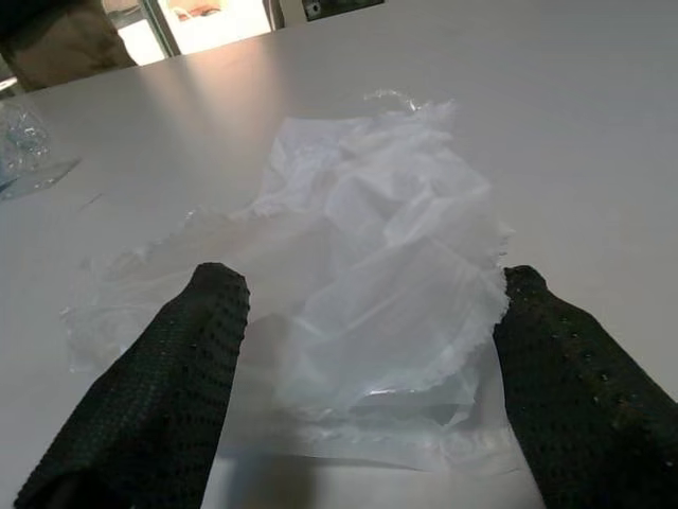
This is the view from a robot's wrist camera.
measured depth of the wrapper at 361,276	91 mm
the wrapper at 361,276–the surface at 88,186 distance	251 mm
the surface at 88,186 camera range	274 mm
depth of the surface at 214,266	94 mm
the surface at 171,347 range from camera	66 mm
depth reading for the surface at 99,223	223 mm
